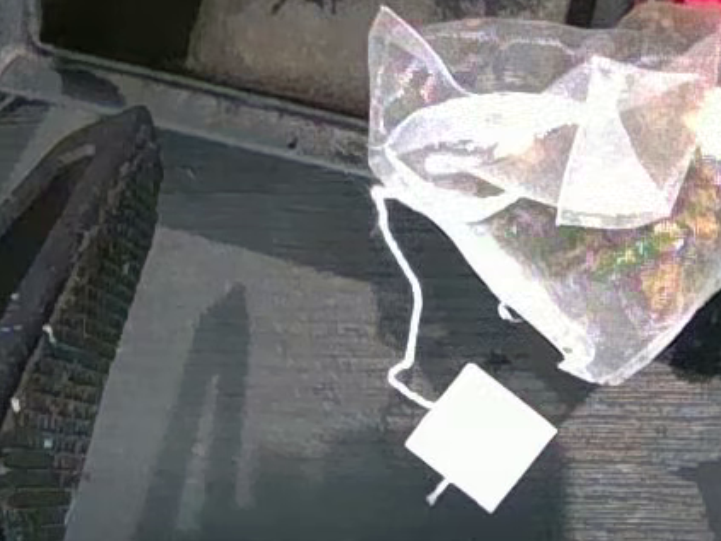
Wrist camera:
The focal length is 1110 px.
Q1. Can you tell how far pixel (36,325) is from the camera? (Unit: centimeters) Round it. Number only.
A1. 9

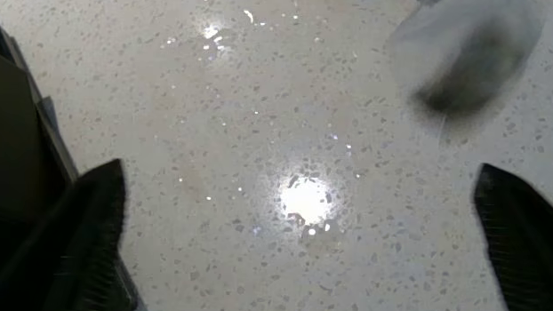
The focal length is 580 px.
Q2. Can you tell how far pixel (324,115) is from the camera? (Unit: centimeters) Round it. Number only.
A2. 33

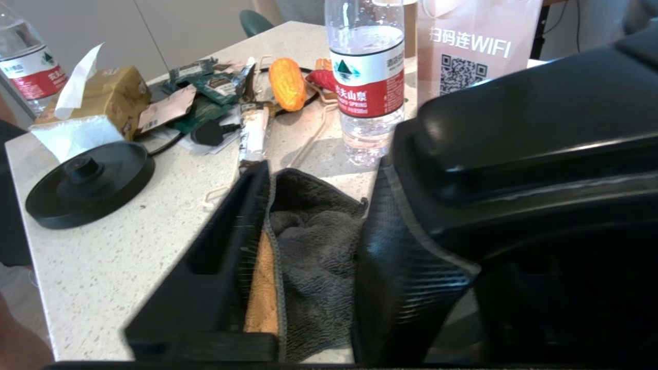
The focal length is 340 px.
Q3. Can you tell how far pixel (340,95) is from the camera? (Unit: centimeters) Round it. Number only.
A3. 31

